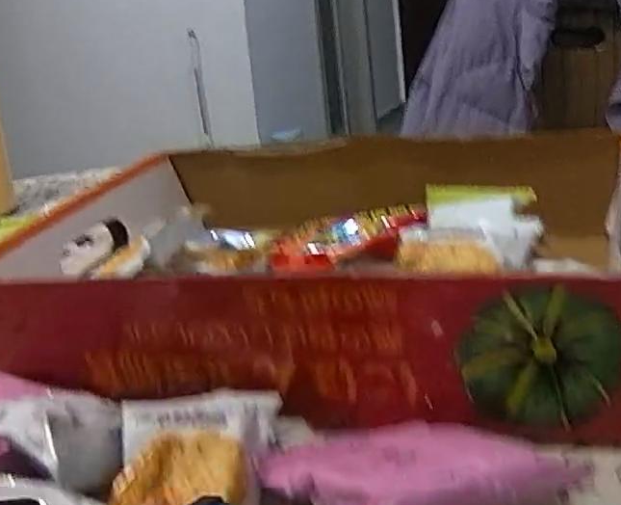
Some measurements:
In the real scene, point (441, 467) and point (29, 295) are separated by 20.3 centimetres, point to point.
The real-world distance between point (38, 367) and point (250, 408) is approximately 13.0 centimetres.
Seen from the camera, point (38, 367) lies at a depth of 32.6 centimetres.
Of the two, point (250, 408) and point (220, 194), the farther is point (220, 194).
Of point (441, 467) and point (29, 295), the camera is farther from point (29, 295).
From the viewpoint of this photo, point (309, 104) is 346.8 centimetres away.
